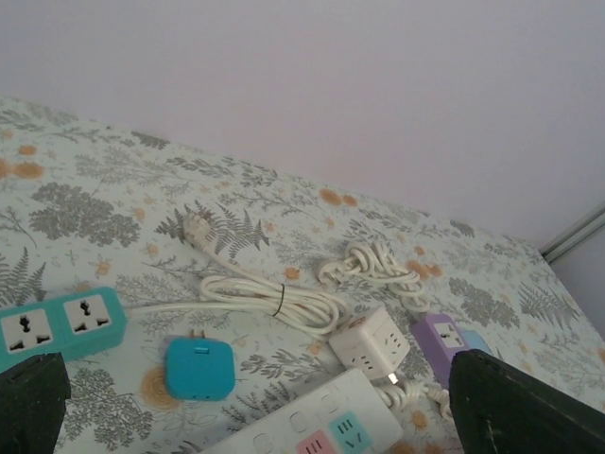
Operator: How far forward must the end effector still travel before its fingertips draw even with the plug at (370,344) (centimeters)? Roughly is fine. Just the number.
Robot: 26
Operator: How far forward must the end effector still travel before its fingertips draw even with the white power strip (centimeters)? Roughly is fine. Just the number.
Robot: 20
Operator: For the fingers to point straight at the white power strip, how much horizontal and vertical travel is needed (centimeters)? Roughly is fine. Just the number. Positive means right and up.
Robot: +8, -26
Operator: Is the plug at (370,344) left or right of the robot hand?
Robot: right
